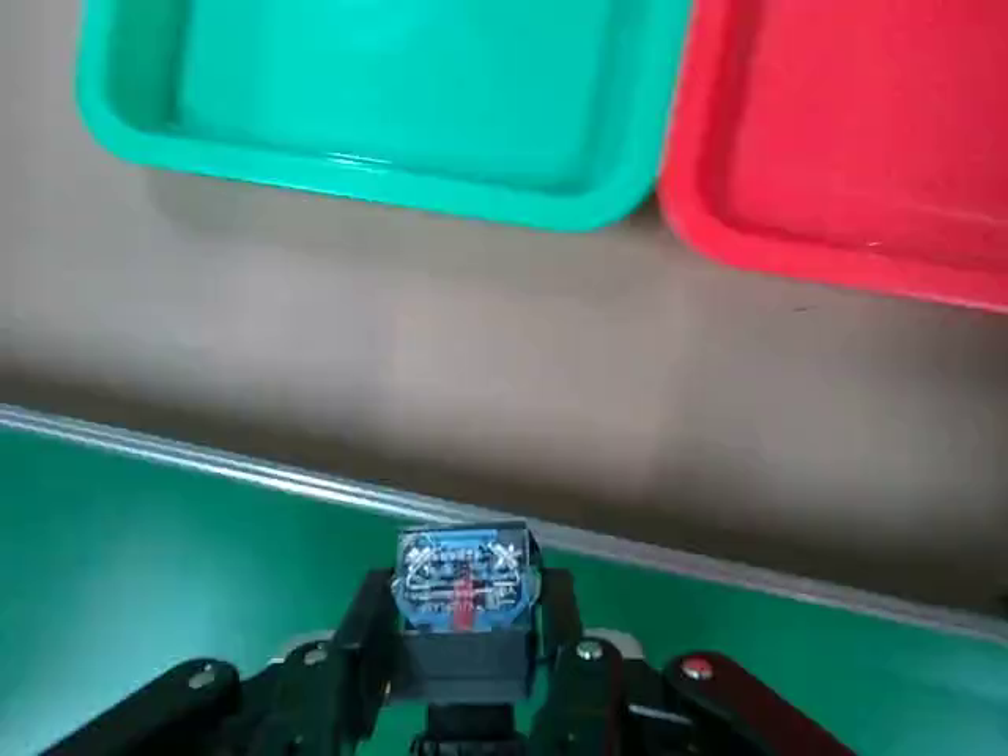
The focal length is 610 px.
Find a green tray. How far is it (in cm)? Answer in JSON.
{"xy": [515, 111], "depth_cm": 27.6}
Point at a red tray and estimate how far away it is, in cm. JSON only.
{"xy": [838, 150], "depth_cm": 25.9}
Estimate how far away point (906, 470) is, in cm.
26.0
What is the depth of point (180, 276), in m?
0.302
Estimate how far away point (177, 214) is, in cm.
30.1
